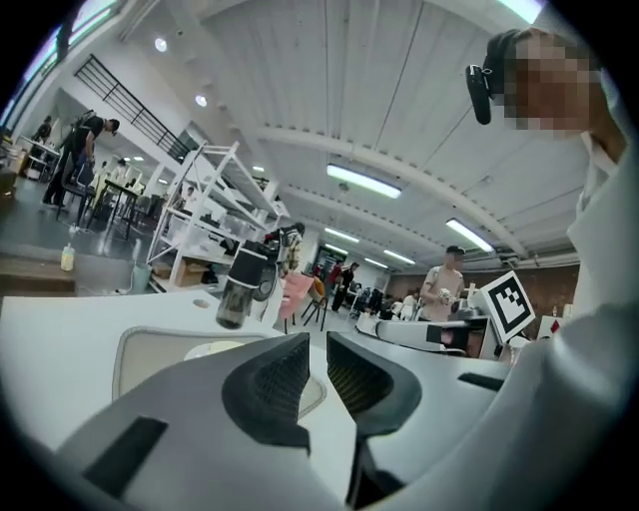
- true distance pixel (367, 252) to pixel (367, 176): 3.09 m
- distance camera to pixel (348, 199): 3.52 m
- direct distance pixel (370, 246)–pixel (348, 199): 1.88 m
- distance camera to pixel (389, 188): 2.03 m
- est. distance pixel (389, 188) to pixel (295, 130): 1.74 m
- shallower of pixel (319, 345) and pixel (370, 246): pixel (319, 345)
- more distant of pixel (367, 252) / pixel (295, 130): pixel (367, 252)
